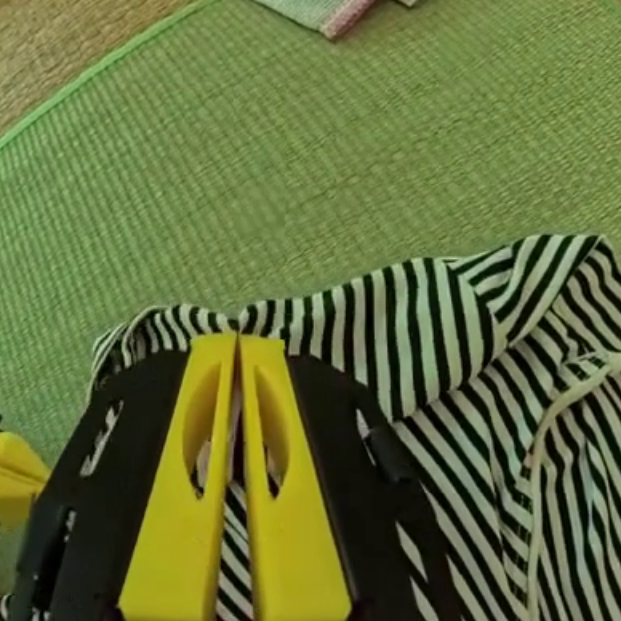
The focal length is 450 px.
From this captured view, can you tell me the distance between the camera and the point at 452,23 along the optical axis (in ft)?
1.134

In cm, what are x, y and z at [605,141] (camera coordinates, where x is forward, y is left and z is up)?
(30.2, -23.4, 13.3)

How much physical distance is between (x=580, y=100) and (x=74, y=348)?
457 millimetres

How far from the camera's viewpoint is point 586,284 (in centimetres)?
26.9

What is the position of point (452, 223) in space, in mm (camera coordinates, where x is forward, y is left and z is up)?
(306, -100, 61)

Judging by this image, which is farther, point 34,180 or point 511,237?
point 34,180

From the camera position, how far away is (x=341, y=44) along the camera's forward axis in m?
0.355

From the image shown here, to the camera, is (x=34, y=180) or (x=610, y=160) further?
(x=34, y=180)

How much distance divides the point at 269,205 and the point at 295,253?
0.044 meters

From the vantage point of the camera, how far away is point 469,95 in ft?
1.073

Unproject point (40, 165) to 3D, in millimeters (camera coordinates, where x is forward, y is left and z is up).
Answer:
(373, 257, 148)

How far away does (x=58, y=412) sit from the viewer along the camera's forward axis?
310mm

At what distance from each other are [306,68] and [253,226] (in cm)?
15.2

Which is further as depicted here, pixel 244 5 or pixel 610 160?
pixel 244 5

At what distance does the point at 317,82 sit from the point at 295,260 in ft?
0.518

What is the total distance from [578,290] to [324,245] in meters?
0.175

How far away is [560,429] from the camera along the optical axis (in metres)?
0.252

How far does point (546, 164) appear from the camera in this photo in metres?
0.306

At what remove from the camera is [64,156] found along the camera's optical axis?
1.218 ft

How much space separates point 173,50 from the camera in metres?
0.382

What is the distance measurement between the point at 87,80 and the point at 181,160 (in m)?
0.170
